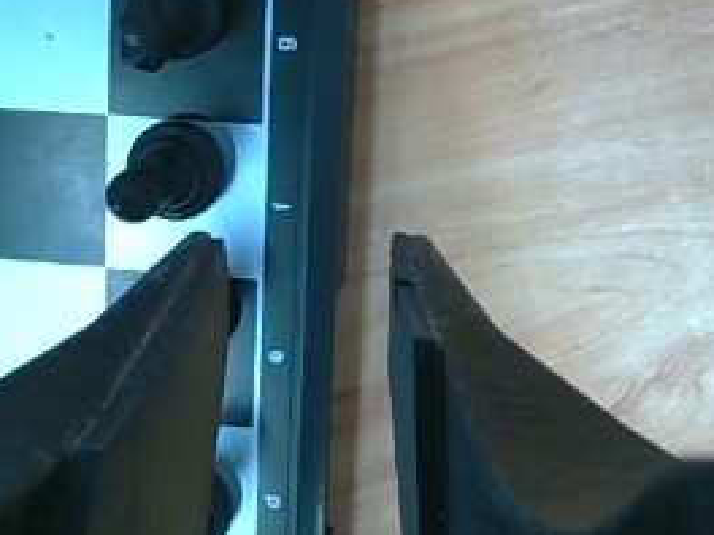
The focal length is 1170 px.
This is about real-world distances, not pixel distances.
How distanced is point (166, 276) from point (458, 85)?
0.416ft

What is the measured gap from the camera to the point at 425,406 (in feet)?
0.304

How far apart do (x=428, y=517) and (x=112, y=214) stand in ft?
0.542

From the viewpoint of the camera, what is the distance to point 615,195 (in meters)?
0.240

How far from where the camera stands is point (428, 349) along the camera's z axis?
4.03 inches

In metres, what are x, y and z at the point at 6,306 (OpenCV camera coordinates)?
(-0.073, 0.008, 0.245)

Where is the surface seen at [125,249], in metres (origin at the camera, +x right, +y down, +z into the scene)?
(-0.047, -0.004, 0.238)

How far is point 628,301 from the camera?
246 mm

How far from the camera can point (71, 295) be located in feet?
0.796

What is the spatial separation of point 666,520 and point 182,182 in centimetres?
19.4

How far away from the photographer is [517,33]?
0.233 metres

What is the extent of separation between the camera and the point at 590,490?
0.230 ft

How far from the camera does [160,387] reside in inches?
3.86

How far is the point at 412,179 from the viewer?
0.801 feet

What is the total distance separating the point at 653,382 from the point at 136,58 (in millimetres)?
126

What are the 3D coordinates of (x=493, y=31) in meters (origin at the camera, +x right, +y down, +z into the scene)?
(0.028, -0.048, 0.234)
